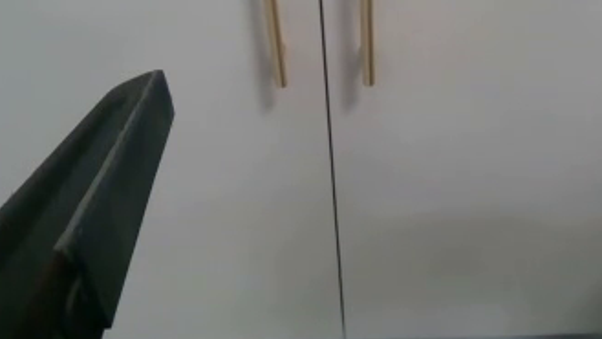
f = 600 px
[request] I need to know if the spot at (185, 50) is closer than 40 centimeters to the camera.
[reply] No
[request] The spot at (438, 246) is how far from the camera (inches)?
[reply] 28.3 inches
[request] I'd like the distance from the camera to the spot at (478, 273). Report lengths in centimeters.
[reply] 75.3 centimeters
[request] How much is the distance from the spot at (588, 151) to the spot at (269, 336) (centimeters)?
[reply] 49.3 centimeters
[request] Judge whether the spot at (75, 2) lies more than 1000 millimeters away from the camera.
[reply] No
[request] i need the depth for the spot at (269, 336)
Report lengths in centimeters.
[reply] 86.0 centimeters
